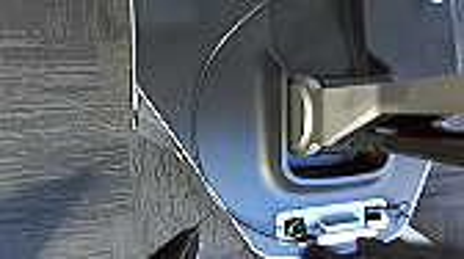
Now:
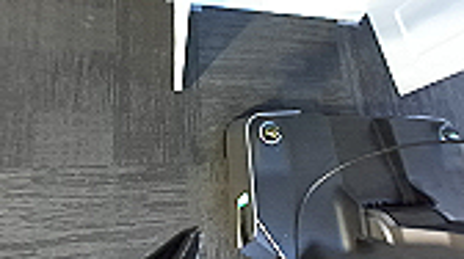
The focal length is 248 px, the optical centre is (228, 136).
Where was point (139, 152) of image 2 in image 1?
[27, 21]
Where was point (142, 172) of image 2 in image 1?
[33, 47]
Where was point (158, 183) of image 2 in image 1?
[58, 62]
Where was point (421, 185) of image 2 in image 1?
[381, 55]
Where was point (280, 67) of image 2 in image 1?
out of view
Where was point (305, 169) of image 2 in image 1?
[216, 22]
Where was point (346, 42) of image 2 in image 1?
out of view
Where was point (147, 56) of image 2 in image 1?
out of view
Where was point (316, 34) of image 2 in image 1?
out of view
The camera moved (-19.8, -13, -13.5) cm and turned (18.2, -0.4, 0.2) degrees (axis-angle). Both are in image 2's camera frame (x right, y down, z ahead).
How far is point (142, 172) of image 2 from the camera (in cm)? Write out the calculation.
Match in image 1: (33, 47)
Lens distortion: small
With the camera's turn undone = (33, 47) rotated by (-18.2, 0.4, -0.2) degrees = (47, 130)
Parallax in x = 47 - 142 = -95 px
Pixels from centre = 47 - 228 = -181 px
Depth = (focal length * move right - pixels from centre * move ahead) / parallax = (248 * (-19.8) - (-181) * (-13.5)) / (-95) = (-4910.4 - 2443.5) / (-95) = -7353.9 / (-95) = 77.4 cm
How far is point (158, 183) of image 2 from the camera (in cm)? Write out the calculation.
Match in image 1: (58, 62)
Lens distortion: small
With the camera's turn undone = (58, 62) rotated by (-18.2, 0.4, -0.2) degrees = (67, 144)
Parallax in x = 67 - 158 = -91 px
Pixels from centre = 67 - 228 = -161 px
Depth = (focal length * move right - pixels from centre * move ahead) / parallax = (248 * (-19.8) - (-161) * (-13.5)) / (-91) = (-4910.4 - 2173.5) / (-91) = -7083.9 / (-91) = 77.8 cm
